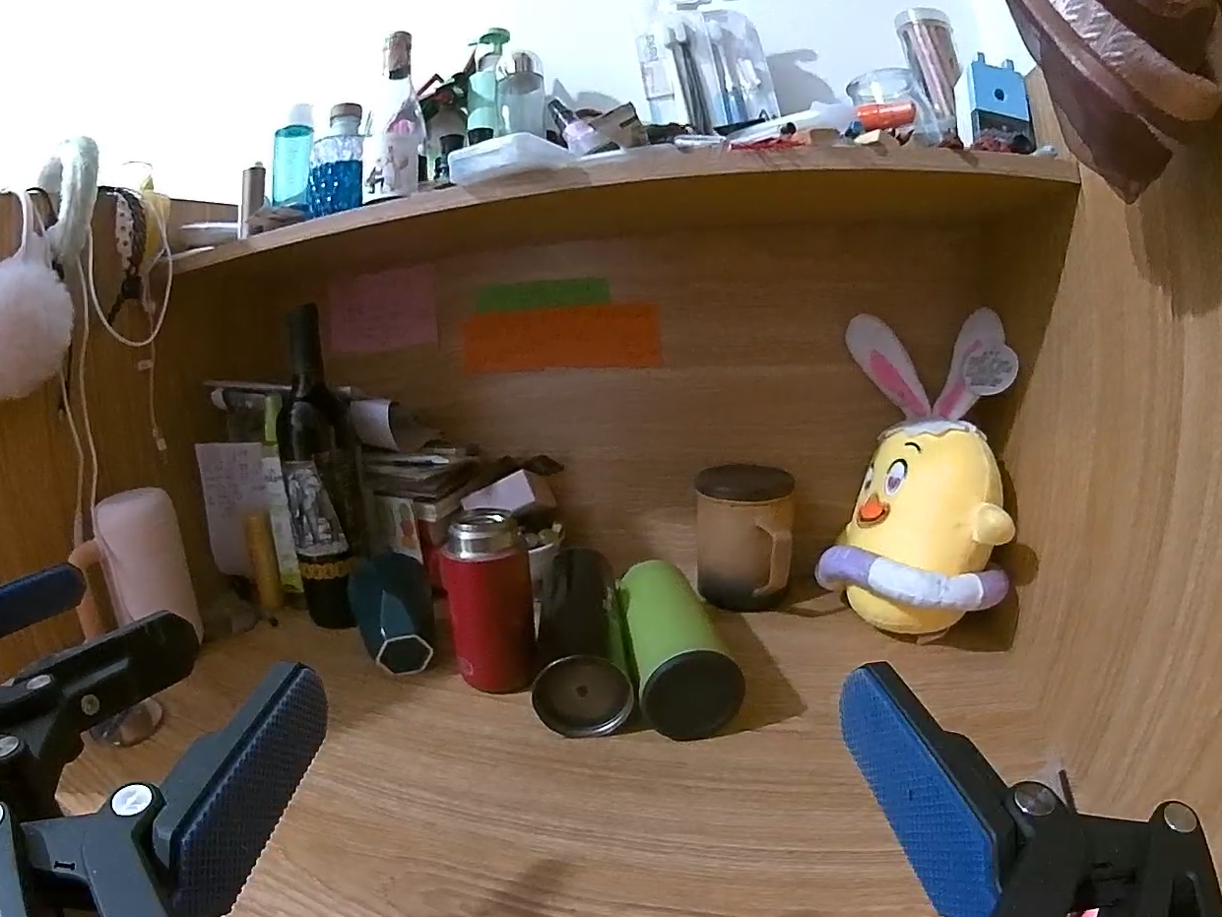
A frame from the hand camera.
If a flashlight at the yellow plush chick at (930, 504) were aimed straight at the green cup, which way across the photo would its beam point, right or left?
Left.
Which side of the frame, left or right, would you cut away to lose the beige mug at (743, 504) while keeping the yellow plush chick?
Left.
After a quarter turn clockwise of the image, which of the yellow plush chick or the green cup lies closer to the right edge?
The yellow plush chick.
